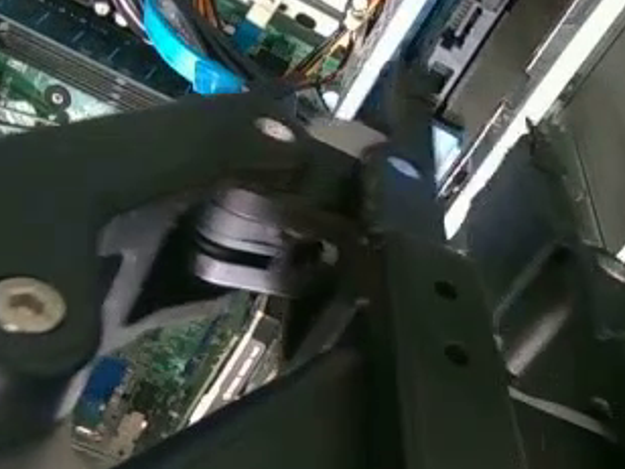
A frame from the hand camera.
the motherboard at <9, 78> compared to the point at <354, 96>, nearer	The point at <354, 96>.
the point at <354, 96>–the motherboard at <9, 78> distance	22.2 centimetres.
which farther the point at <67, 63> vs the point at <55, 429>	The point at <67, 63>.
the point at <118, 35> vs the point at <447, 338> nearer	The point at <447, 338>.
